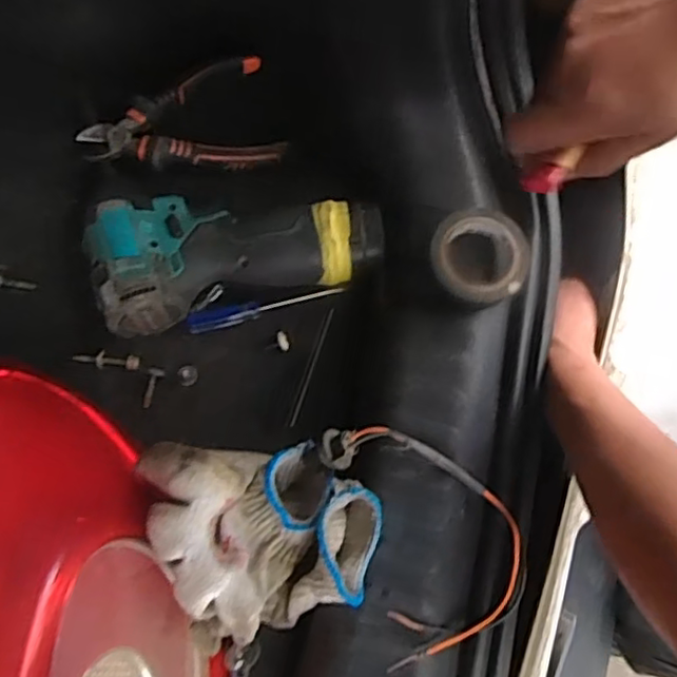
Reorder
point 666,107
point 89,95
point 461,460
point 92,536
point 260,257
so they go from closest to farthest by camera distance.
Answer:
point 666,107
point 92,536
point 461,460
point 260,257
point 89,95

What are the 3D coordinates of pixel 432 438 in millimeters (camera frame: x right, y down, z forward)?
(59, 62, 417)

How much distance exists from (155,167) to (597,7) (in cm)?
31.8

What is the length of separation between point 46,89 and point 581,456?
1.563ft

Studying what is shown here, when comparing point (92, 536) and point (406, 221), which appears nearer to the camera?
point (92, 536)

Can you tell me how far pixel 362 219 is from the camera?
46.3 cm

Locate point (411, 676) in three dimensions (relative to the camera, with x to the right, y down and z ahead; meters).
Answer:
(0.043, 0.196, 0.386)

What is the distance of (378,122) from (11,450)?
317 millimetres

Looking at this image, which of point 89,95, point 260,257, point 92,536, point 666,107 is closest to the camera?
point 666,107

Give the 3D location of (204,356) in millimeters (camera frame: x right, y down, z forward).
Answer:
(-100, 14, 493)

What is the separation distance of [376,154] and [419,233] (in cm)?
6.6

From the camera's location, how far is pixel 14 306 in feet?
1.603

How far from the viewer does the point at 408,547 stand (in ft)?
1.331

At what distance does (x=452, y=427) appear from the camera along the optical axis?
0.418 metres

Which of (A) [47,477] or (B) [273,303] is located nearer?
(A) [47,477]

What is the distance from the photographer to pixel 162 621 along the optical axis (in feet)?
1.296

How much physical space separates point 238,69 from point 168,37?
58 millimetres

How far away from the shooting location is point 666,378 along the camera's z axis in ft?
1.502

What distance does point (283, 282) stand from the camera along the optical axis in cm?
47.8

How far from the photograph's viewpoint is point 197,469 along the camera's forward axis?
0.393 metres

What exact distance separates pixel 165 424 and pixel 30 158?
0.241 metres

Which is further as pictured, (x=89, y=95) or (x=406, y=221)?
(x=89, y=95)

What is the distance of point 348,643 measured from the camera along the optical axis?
399 millimetres
